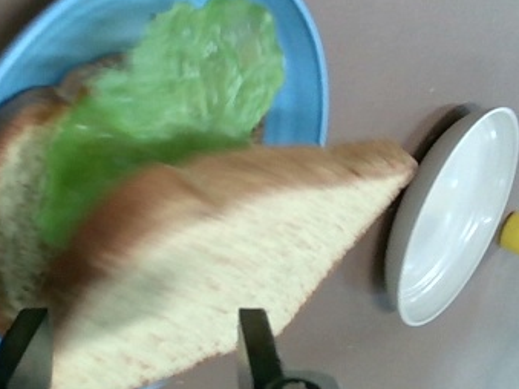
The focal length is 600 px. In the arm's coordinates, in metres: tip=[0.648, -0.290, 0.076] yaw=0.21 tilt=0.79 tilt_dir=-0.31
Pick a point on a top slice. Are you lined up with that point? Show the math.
Top slice: at (207, 261)
Going straight down, the gripper lands at: (118, 314)
Gap right in the picture ≈ 0.029 m
Gap up in the picture ≈ 0.007 m
Picture right, in the arm's axes = (cos(yaw), sin(yaw)) = (cos(0.21), sin(0.21)) = (0.978, 0.208)
Picture up, in the arm's axes = (-sin(yaw), cos(yaw)) = (-0.208, 0.978)
Move = gap right × picture right + gap up × picture up = 0.029 × (0.978, 0.208) + 0.007 × (-0.208, 0.978) = (0.027, 0.013) m
Goal = tip + move = (0.648, -0.290) + (0.027, 0.013) = (0.675, -0.277) m
Length of the move = √(0.027² + 0.013²) = 0.030 m
Lined up (within 0.02 m)? 0.030 ≥ 0.02, so no
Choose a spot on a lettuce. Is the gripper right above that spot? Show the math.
Lettuce: at (176, 84)
Going straight down, the gripper lands at: (118, 314)
Gap right in the picture ≈ 0.057 m
Gap up in the picture ≈ 0.044 m
Picture right, in the arm's axes = (cos(yaw), sin(yaw)) = (cos(0.21), sin(0.21)) = (0.978, 0.208)
Picture up, in the arm's axes = (-sin(yaw), cos(yaw)) = (-0.208, 0.978)
Move = gap right × picture right + gap up × picture up = 0.057 × (0.978, 0.208) + 0.044 × (-0.208, 0.978) = (0.047, 0.055) m
Goal = tip + move = (0.648, -0.290) + (0.047, 0.055) = (0.695, -0.235) m
Length of the move = √(0.047² + 0.055²) = 0.072 m
Lined up (within 0.02 m)? 0.072 ≥ 0.02, so no
